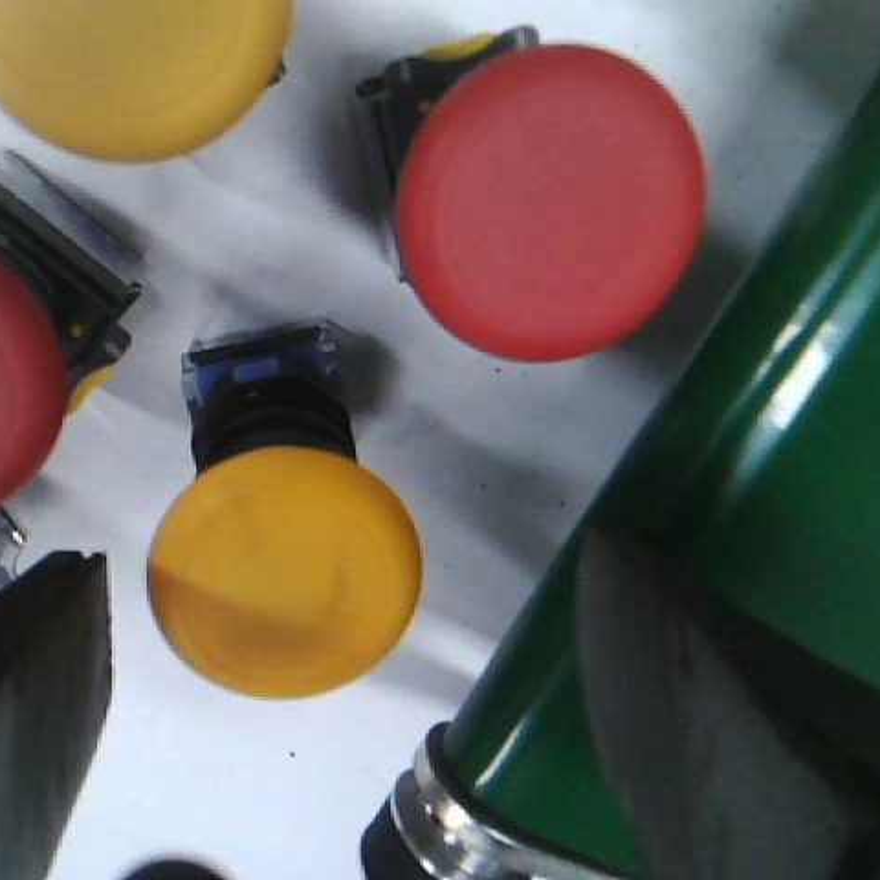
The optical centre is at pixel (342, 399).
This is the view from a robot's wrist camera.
quick one: x, y, z of the yellow button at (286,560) from the camera in cm? axes x right, y down, z forward. (-0.8, 2.2, 12.2)
